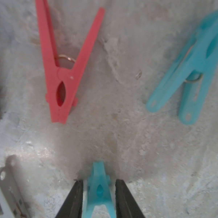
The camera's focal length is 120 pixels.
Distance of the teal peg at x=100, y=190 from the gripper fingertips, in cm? Around 1.1 cm, I'd say.
